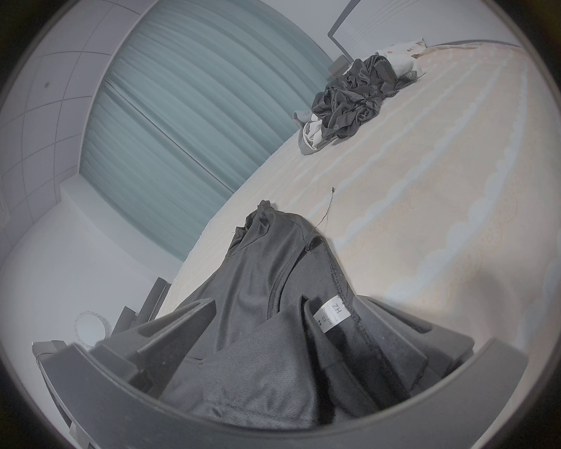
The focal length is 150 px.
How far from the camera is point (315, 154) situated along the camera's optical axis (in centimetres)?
37.7

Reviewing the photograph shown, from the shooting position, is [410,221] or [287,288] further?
[287,288]

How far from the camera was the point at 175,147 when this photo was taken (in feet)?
4.468

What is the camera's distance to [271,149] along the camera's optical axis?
1.480 meters

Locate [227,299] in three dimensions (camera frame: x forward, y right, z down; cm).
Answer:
(21.7, -8.3, 11.8)

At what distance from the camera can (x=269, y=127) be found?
1357 millimetres

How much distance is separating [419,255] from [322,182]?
19.3 cm

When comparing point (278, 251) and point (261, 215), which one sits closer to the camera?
point (278, 251)

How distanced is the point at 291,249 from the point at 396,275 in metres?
0.121

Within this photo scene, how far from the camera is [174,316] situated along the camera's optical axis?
0.200 ft

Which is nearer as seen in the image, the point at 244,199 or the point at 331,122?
the point at 331,122

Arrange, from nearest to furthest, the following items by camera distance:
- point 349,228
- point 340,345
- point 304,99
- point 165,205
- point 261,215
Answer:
1. point 340,345
2. point 349,228
3. point 261,215
4. point 304,99
5. point 165,205

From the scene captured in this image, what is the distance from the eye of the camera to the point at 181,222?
6.252 feet

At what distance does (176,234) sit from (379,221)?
8.225ft

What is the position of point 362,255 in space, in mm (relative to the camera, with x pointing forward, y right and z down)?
(122, 72, 27)

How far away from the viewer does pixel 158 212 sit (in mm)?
1777

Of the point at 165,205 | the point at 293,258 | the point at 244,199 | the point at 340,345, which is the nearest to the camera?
the point at 340,345

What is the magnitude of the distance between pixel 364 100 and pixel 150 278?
9.245 ft

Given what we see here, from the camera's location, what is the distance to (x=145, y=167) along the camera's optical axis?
4.623 feet

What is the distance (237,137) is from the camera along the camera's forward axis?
1390 mm

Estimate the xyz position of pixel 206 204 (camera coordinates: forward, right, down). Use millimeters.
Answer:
(1795, -937, -257)

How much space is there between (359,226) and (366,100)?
0.352 meters

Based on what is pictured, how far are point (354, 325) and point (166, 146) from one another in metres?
2.057
